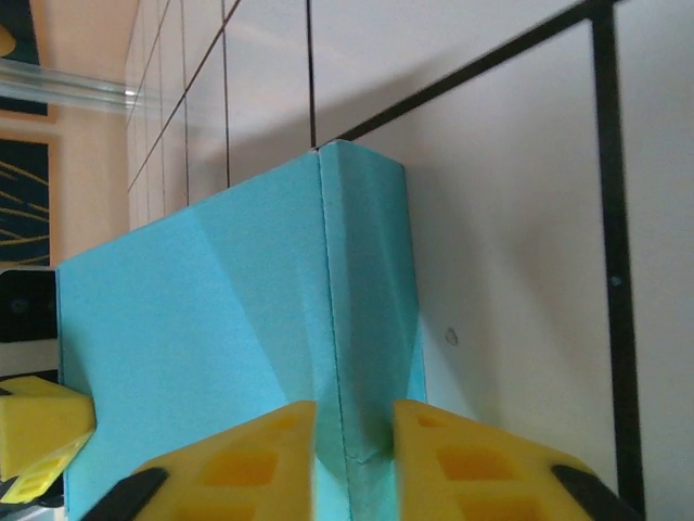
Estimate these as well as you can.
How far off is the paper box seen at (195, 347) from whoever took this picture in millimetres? 135 millimeters
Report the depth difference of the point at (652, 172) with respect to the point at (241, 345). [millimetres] -54 millimeters
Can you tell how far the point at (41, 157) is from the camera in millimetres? 690 millimeters
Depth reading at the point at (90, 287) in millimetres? 189 millimeters
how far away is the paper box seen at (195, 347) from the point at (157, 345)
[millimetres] 26 millimeters
